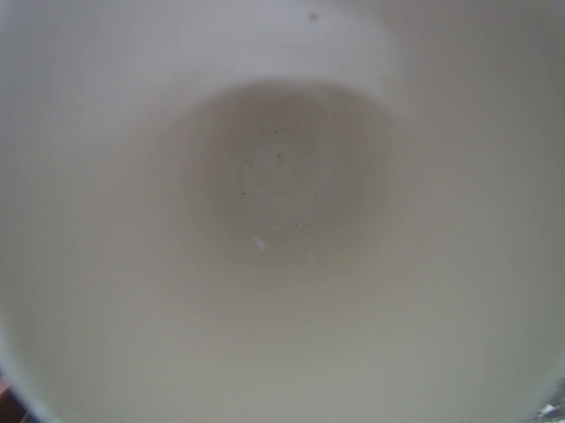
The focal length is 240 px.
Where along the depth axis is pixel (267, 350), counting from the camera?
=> 6.7 cm from the camera.
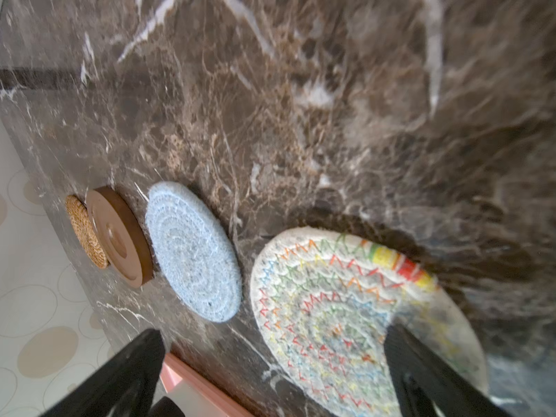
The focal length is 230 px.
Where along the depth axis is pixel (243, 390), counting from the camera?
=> 21.5 cm from the camera.
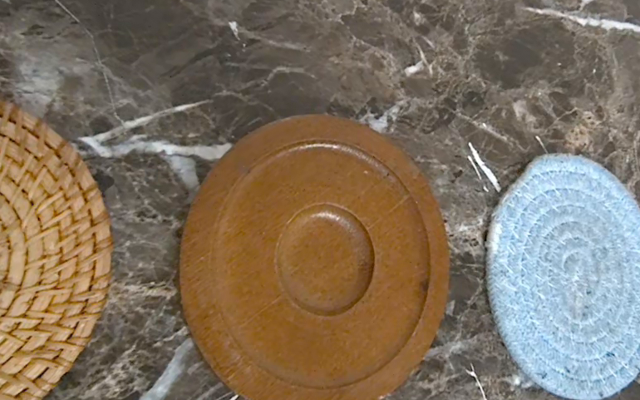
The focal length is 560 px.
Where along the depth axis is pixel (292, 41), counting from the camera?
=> 24.4 cm from the camera.
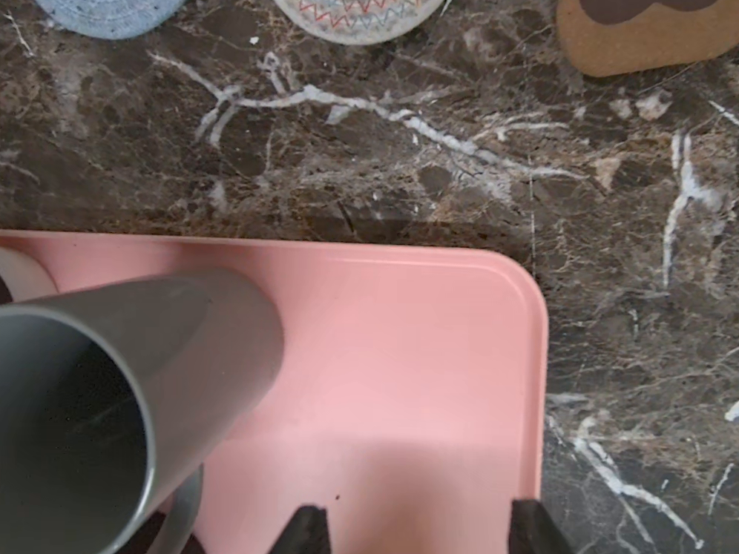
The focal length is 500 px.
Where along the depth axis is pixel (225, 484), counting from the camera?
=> 28.4 cm from the camera.
